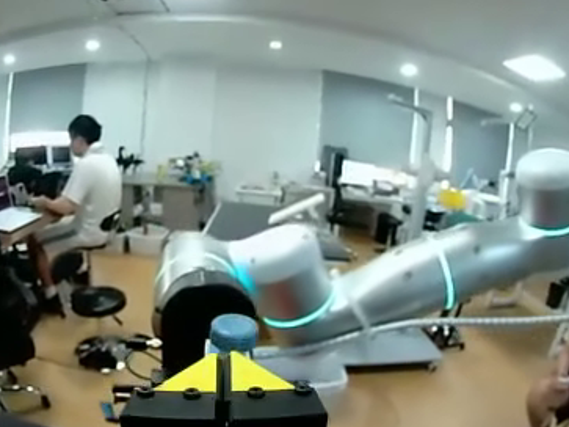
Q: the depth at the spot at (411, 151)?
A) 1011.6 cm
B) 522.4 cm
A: B)
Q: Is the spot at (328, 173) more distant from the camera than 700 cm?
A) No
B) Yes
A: A)
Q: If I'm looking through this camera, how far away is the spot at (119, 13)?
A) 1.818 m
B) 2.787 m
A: B)
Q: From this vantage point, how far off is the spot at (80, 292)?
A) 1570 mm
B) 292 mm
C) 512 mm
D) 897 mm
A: A)
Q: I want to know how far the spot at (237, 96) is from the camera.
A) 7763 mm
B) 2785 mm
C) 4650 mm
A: C)
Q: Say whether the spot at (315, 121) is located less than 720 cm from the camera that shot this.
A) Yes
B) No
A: A)
